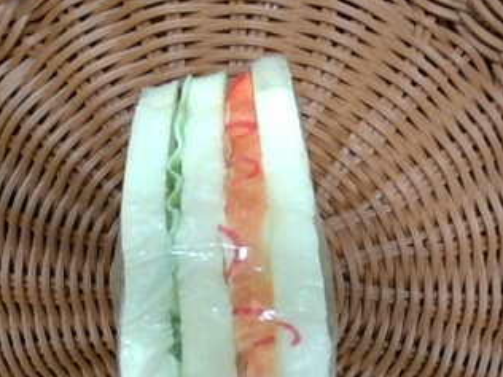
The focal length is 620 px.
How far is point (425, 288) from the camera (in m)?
0.214
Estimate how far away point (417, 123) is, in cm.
20.4
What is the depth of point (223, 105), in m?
0.168
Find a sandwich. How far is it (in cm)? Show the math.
Location: (225, 357)
Edges: (118, 350), (333, 350)
Span in pixels = 333 - 118 = 215 px
Actual span ≈ 5.0 cm
Depth = focal length * actual span / span in pixels = 620 * 5.0 / 215 = 14.4 cm
